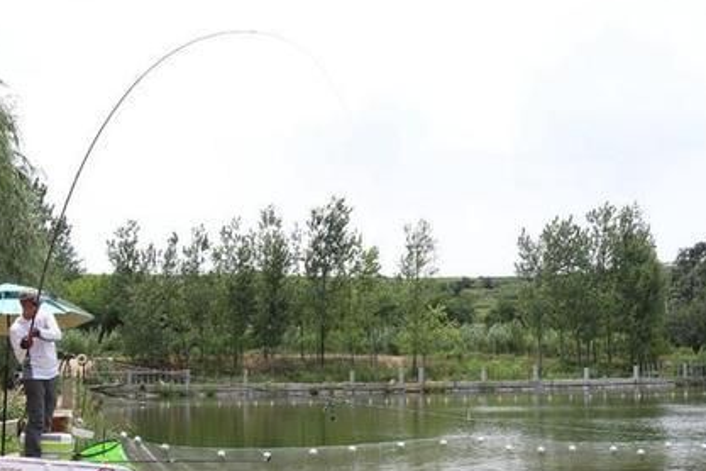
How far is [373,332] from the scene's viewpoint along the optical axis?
189 feet

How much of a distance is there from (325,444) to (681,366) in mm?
41340

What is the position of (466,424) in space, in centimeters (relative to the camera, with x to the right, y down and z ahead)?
(314, 523, 3026)

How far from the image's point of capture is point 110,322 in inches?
2500

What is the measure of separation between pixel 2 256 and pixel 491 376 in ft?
128

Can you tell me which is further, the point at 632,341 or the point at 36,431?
the point at 632,341

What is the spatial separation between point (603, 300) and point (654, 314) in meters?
3.57

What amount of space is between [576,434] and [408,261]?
1233 inches

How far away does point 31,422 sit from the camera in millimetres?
11317

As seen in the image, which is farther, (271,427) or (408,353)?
(408,353)

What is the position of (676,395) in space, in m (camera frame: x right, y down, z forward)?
(14.07, 6.96, 47.37)

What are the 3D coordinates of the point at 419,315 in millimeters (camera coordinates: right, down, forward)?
(3351, 4080, 55431)

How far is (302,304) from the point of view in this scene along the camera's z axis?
55003mm

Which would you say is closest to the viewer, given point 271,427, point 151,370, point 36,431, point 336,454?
point 36,431

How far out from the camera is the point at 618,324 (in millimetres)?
60014

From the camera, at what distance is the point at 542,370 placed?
5938cm

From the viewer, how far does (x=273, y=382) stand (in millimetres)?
51972

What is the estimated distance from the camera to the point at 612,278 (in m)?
60.7

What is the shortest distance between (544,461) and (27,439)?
37.5 ft

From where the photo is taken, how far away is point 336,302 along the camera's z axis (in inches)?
2156

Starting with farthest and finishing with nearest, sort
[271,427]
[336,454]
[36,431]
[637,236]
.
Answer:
[637,236]
[271,427]
[336,454]
[36,431]

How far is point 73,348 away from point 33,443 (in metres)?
44.3
